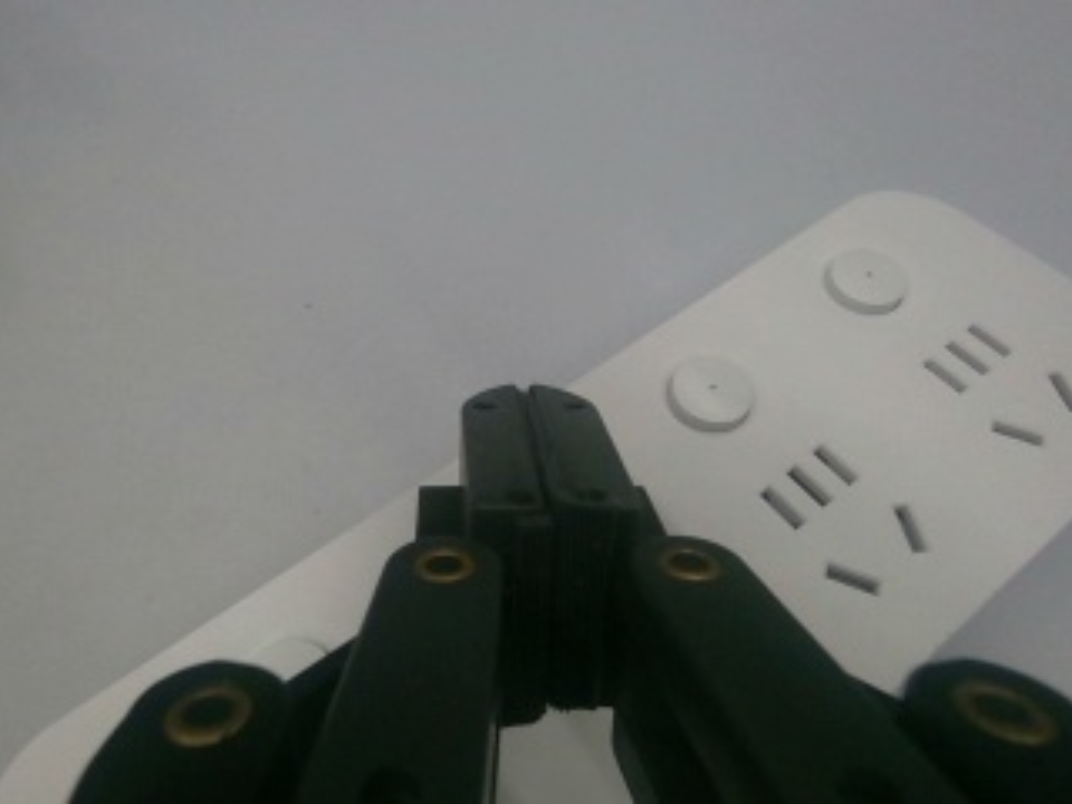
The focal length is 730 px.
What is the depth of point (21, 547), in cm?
15.3
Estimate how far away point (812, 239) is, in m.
0.146
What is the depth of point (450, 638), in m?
0.062
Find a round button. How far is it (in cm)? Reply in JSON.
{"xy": [708, 393], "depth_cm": 12.5}
